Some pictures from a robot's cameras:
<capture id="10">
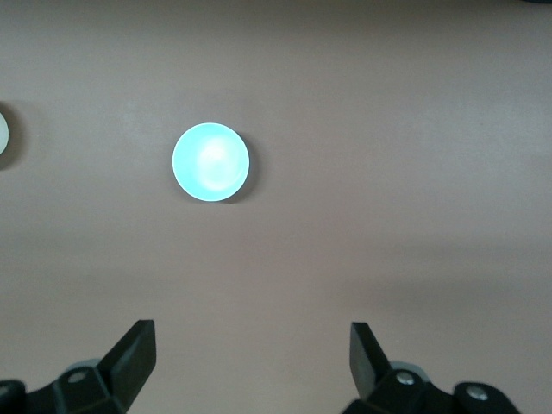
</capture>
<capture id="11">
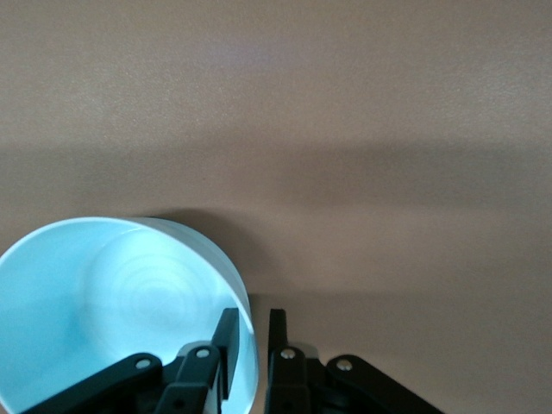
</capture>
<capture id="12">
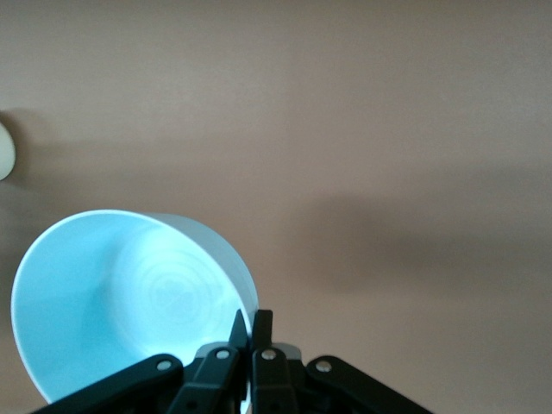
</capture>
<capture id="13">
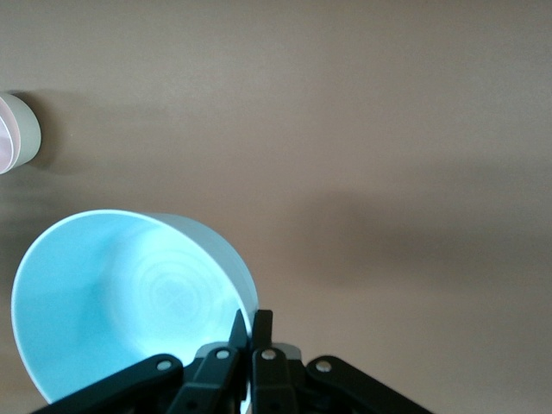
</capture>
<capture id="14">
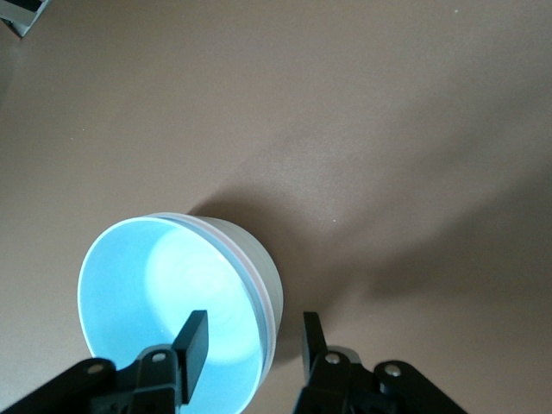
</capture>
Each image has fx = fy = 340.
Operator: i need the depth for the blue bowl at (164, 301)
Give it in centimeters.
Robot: approximately 23.3 cm
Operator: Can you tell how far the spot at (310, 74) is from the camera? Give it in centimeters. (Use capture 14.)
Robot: approximately 19.4 cm
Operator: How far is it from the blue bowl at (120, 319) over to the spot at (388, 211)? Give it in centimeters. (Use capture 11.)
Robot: approximately 15.0 cm
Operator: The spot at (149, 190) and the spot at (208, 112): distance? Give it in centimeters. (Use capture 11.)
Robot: approximately 4.8 cm
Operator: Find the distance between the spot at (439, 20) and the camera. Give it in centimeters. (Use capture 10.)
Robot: approximately 51.6 cm
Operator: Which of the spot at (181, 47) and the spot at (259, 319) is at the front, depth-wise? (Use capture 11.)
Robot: the spot at (181, 47)
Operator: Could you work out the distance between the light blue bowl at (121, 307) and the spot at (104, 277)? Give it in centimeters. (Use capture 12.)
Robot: approximately 2.1 cm
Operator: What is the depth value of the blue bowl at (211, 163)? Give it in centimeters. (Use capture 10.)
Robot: approximately 55.1 cm
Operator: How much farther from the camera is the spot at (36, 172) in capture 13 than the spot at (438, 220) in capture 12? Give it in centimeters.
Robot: 10.3 cm
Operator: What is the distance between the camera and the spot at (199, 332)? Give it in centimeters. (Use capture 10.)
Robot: approximately 59.0 cm
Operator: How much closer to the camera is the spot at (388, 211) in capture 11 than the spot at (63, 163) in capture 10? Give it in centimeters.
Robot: 41.0 cm
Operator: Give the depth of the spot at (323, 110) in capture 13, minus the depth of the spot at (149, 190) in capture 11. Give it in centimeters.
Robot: 23.4 cm
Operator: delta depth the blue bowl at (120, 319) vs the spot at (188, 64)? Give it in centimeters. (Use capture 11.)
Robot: approximately 2.4 cm
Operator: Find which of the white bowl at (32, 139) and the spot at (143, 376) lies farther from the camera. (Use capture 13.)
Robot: the white bowl at (32, 139)
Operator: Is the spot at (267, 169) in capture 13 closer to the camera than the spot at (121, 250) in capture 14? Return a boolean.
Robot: false
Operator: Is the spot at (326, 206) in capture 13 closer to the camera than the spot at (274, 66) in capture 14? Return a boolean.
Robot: false
